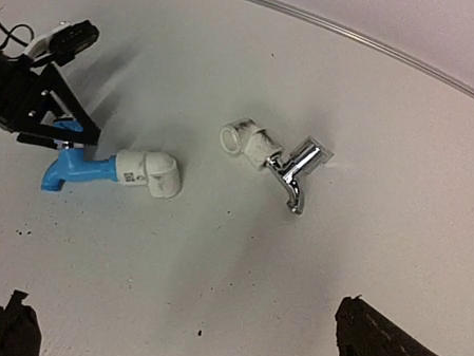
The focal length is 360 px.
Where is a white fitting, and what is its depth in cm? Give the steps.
Position in the image: (154, 170)
Edges: (116, 172), (179, 176)
Apparent size = √((179 - 116)² + (176 - 172)²) = 63 px
True size ≈ 6.5 cm
Depth = focal length · true size / apparent size = 360 · 6.5 / 63 = 37.1 cm
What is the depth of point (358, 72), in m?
0.47
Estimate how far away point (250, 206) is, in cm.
37.4
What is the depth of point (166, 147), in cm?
41.6
